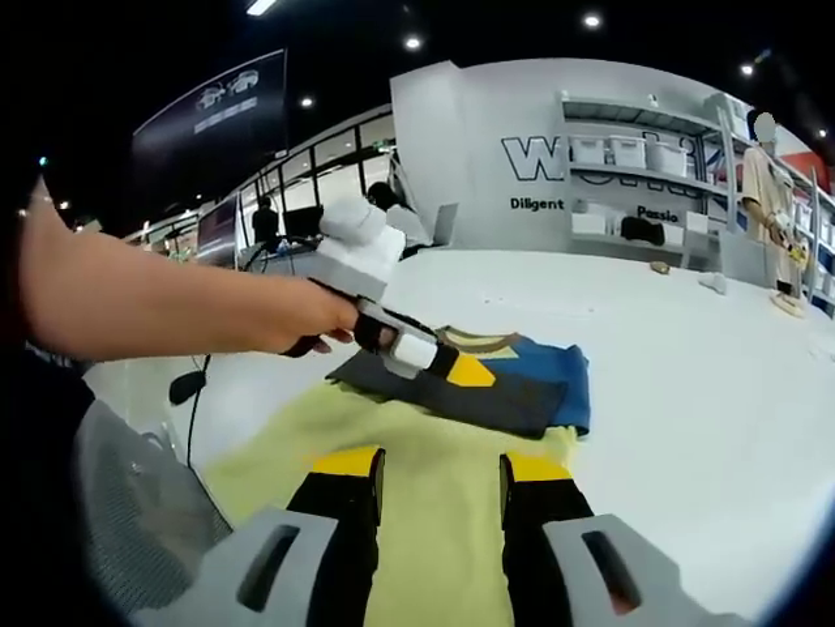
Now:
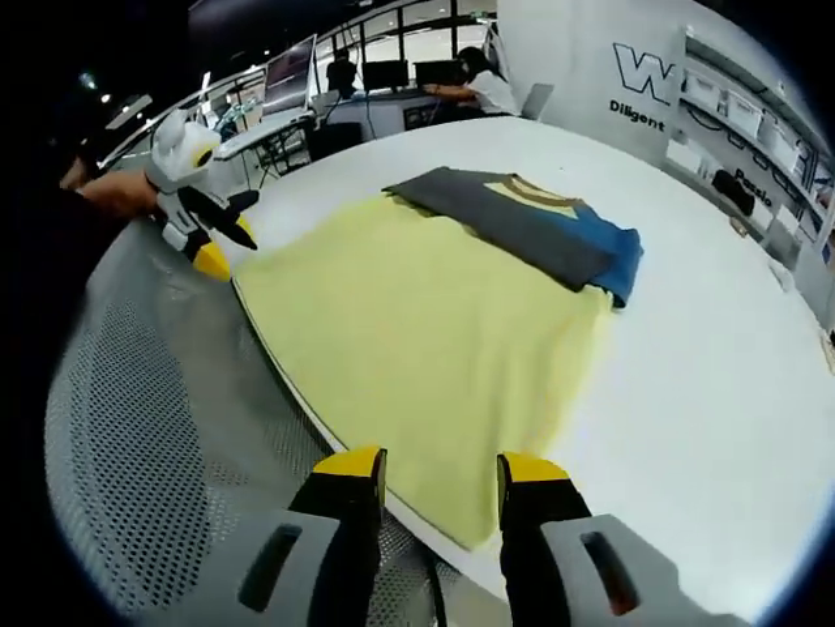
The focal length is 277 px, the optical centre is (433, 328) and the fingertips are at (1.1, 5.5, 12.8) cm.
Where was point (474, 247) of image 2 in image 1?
[432, 427]
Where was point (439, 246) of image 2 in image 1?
[399, 435]
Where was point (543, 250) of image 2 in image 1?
[497, 408]
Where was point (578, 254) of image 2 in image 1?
[530, 397]
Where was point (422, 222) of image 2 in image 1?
[375, 410]
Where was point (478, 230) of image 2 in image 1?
[431, 408]
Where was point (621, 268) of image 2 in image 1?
[575, 394]
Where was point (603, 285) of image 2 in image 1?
[563, 422]
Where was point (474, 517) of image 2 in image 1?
out of view
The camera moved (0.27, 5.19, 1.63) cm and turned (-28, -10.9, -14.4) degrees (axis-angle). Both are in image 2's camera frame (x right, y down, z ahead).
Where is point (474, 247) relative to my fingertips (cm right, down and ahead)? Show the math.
In image 1: (432, 427)
Lens distortion: too large to triangulate
Depth by eye ≈ 28.3 cm
Right of the camera ≈ 4.3 cm
Down from the camera ≈ -8.6 cm
Offset = (right, down, depth) - fingertips = (4.3, -8.6, 28.3) - (1.1, 5.5, 12.8) = (3.2, -14.1, 15.5) cm
If I closed now, would that point be between the fingertips? no
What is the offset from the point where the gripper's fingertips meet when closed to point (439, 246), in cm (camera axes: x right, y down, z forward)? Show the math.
In image 1: (399, 435)
Lens distortion: too large to triangulate
Depth by eye ≈ 28.5 cm
Right of the camera ≈ 0.6 cm
Down from the camera ≈ -8.7 cm
Offset = (right, down, depth) - fingertips = (0.6, -8.7, 28.5) - (1.1, 5.5, 12.8) = (-0.5, -14.2, 15.7) cm
If I closed now, would that point be between the fingertips? no
